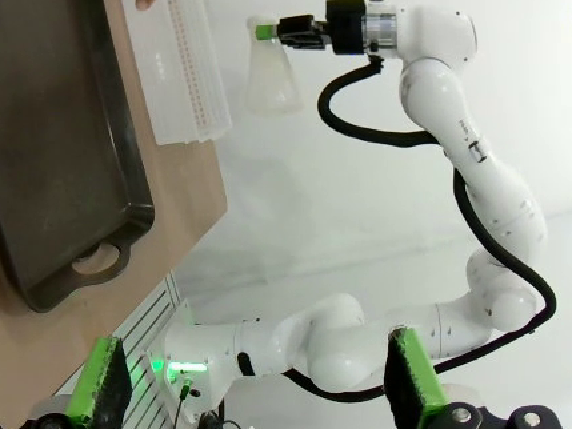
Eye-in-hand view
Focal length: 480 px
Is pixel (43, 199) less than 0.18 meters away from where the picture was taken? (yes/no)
No

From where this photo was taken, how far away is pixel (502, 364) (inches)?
74.8 inches

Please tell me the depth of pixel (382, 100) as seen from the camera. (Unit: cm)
164.4 centimeters

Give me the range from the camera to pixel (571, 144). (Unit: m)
1.591 meters

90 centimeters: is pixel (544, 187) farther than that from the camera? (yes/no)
Yes

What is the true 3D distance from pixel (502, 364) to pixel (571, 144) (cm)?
96.1 centimeters

